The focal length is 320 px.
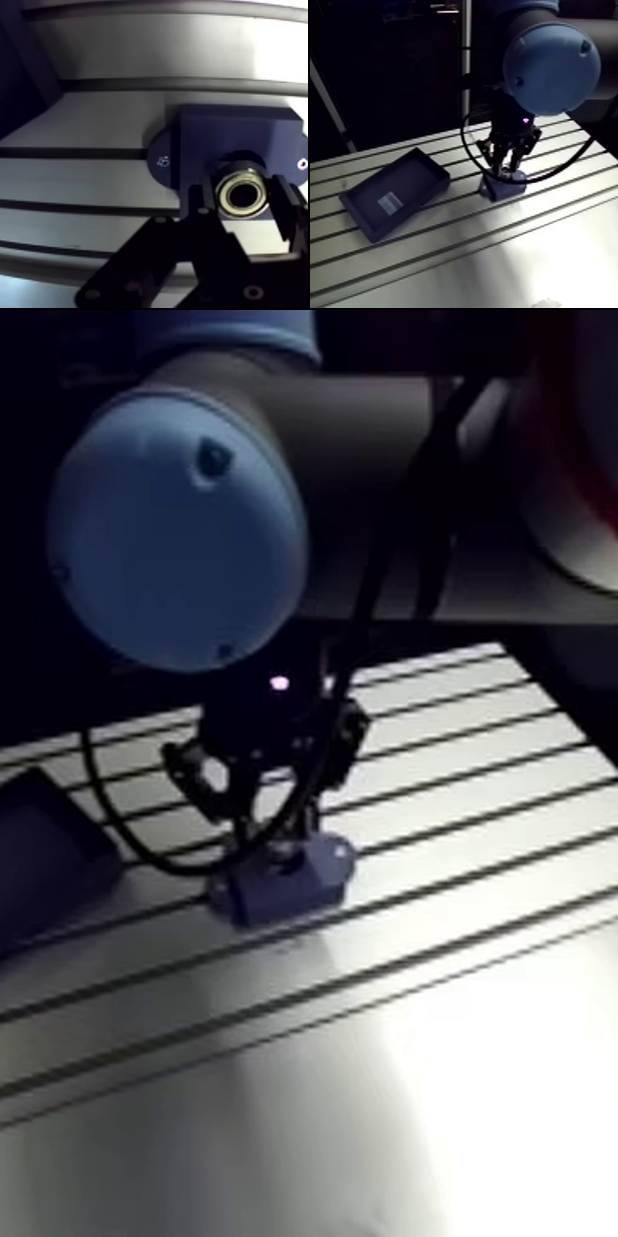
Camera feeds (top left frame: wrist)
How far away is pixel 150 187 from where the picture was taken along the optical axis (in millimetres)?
231

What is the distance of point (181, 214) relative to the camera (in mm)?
207

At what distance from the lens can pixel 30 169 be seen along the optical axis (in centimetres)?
23.5

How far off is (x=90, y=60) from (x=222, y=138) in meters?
0.10

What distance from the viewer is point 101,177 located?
23.1cm

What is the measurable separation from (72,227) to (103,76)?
0.13m

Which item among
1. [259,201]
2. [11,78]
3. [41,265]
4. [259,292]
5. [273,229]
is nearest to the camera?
[259,292]

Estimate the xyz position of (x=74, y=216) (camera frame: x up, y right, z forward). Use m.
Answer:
(-0.051, -0.066, 0.250)

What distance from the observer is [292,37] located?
6.82 inches

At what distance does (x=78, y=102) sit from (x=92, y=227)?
10.5 cm

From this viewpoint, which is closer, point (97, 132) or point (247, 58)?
point (247, 58)

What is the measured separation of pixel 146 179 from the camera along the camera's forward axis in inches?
8.99

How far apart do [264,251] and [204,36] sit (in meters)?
0.18

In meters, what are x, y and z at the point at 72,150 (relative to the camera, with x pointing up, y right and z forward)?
(0.003, -0.061, 0.230)

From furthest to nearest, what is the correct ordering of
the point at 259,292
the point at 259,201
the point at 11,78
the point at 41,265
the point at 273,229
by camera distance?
the point at 41,265 > the point at 273,229 > the point at 11,78 > the point at 259,201 > the point at 259,292

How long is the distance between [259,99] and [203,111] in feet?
0.13

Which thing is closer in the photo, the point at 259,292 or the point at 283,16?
the point at 259,292

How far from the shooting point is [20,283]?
0.919 feet

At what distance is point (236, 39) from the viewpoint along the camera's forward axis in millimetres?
179

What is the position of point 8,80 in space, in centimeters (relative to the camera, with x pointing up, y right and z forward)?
(5.0, -10.1, 19.7)

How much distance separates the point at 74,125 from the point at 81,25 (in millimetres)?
69

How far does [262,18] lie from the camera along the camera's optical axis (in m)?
0.17

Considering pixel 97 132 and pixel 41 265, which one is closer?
pixel 97 132
